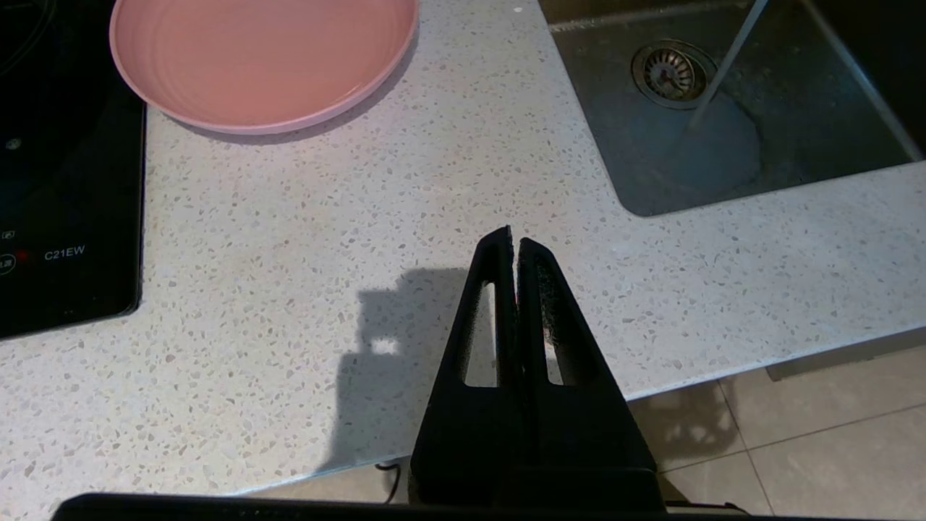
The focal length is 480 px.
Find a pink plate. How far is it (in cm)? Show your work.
Location: (260, 61)
Edge pixels: (116, 68), (394, 68)
Size in the image = 394 − 116 = 278 px
True size ≈ 17.9 cm
Distance = focal length × true size / size in the image = 480 × 17.9 / 278 = 30.9 cm
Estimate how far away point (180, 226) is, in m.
0.29
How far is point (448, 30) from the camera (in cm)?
36.1
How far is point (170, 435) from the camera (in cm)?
24.9
